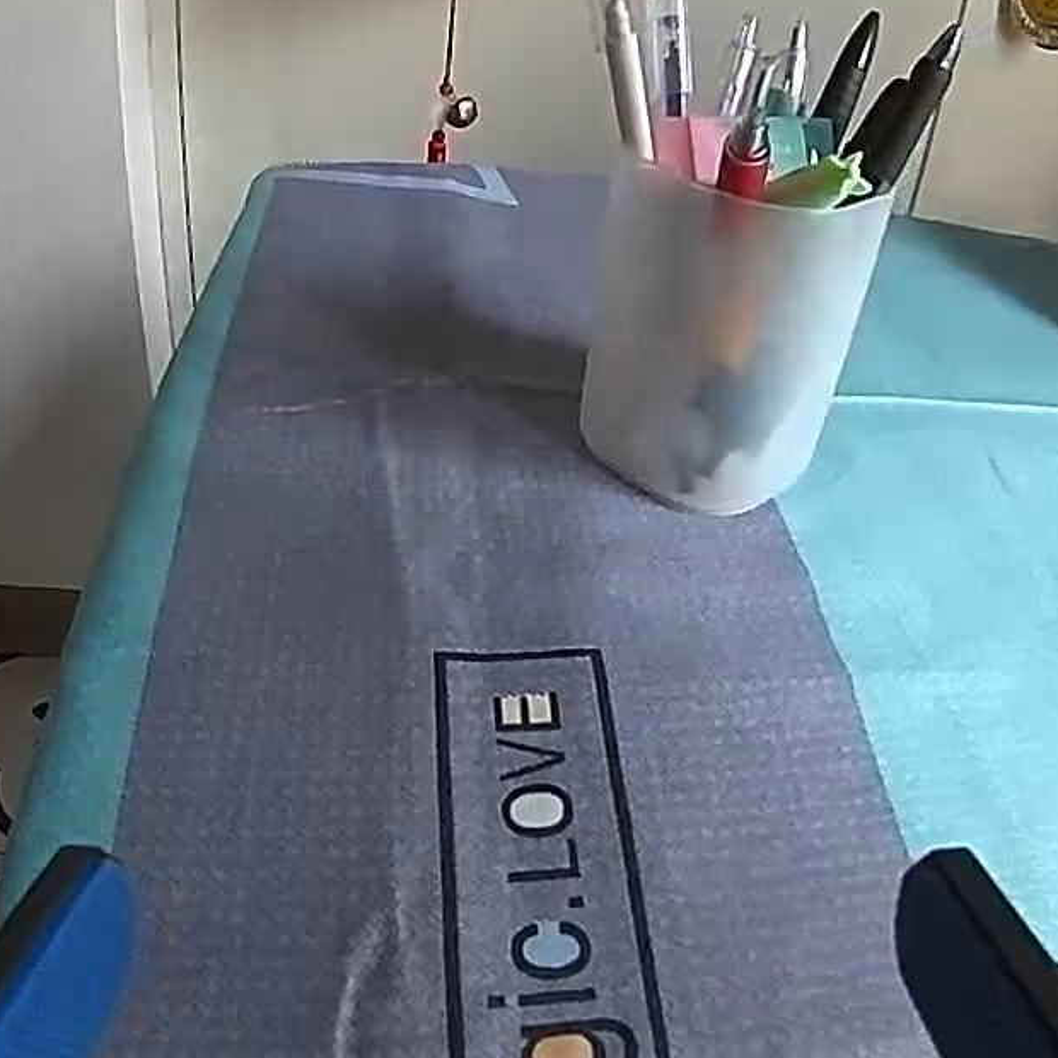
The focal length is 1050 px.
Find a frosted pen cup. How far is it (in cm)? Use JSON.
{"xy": [727, 304], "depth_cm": 24.9}
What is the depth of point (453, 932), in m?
0.19
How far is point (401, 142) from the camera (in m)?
0.65
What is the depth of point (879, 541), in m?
0.29
